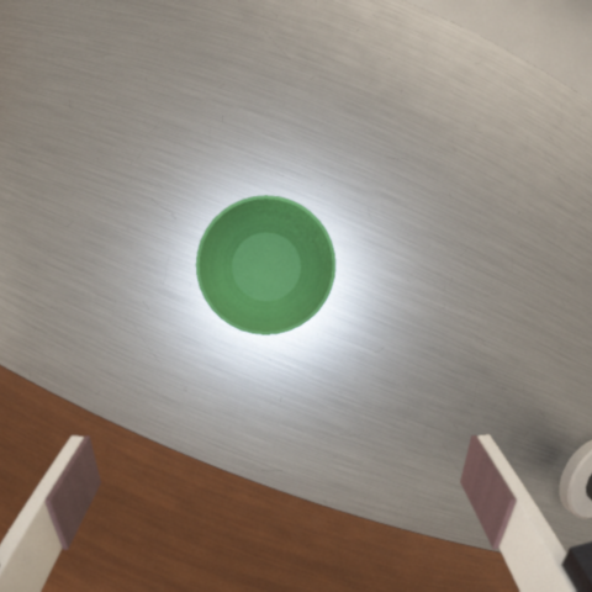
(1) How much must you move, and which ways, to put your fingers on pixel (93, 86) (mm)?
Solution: 183 to the left; 158 up; 338 forward
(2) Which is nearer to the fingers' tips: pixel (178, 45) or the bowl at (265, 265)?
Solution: bowl
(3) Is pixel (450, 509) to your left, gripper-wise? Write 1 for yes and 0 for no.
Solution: 0
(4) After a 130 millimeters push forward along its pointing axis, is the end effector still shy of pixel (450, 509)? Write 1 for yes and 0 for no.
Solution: 1
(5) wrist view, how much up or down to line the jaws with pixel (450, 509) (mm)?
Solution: 243 down
